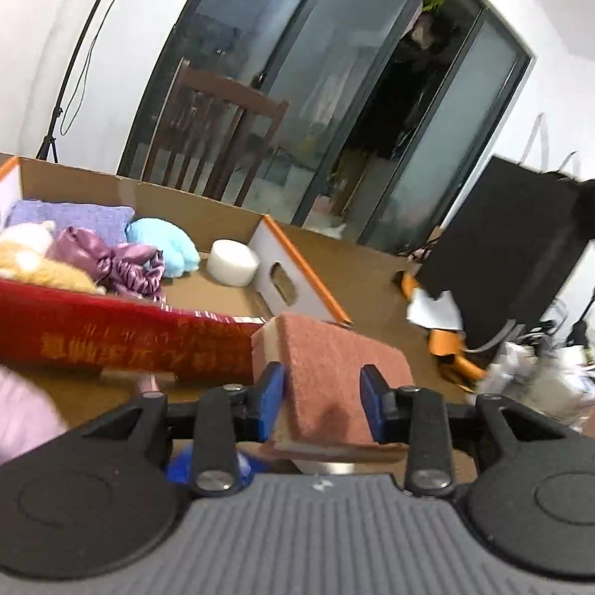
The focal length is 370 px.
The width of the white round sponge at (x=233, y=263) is 5.7 cm.
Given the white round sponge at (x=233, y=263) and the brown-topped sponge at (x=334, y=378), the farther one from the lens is the white round sponge.
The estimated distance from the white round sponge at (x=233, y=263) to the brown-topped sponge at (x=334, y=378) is 27.5 cm.
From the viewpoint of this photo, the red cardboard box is 19.9 cm away.
